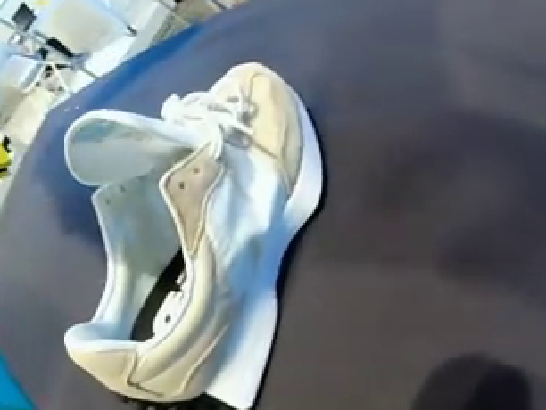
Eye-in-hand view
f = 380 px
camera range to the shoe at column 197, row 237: 7.9 in.
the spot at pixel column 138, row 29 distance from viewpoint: 115.1 in.
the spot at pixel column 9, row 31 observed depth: 108.9 in.
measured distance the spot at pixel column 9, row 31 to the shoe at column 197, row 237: 156.1 in.
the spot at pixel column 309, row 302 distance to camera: 9.7 in.
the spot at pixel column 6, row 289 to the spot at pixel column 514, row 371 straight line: 30.1 in.
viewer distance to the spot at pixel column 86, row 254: 17.2 in.
